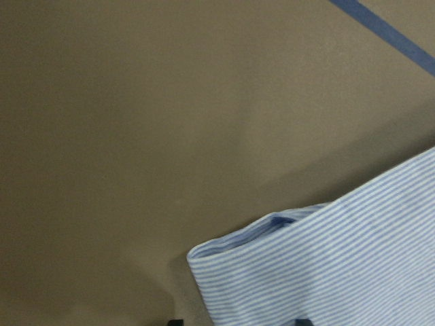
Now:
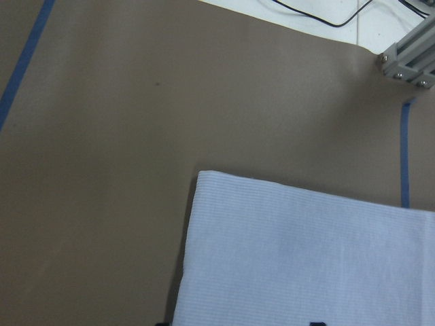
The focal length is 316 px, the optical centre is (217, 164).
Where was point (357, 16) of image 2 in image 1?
out of view
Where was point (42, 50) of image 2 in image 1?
out of view
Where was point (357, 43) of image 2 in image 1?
out of view
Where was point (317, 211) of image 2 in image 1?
out of view
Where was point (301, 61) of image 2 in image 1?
out of view
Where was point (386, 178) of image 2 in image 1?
out of view
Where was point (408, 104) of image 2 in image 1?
out of view
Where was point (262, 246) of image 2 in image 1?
out of view
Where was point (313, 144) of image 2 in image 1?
out of view
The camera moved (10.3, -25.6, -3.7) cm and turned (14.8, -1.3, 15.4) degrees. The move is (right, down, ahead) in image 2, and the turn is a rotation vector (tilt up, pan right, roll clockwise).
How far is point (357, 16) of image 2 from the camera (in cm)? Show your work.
Same point in image 1: out of view, so can't triangulate
Depth ≈ 54.0 cm
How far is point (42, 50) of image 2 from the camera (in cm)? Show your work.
Same point in image 1: out of view, so can't triangulate
Depth ≈ 29.1 cm
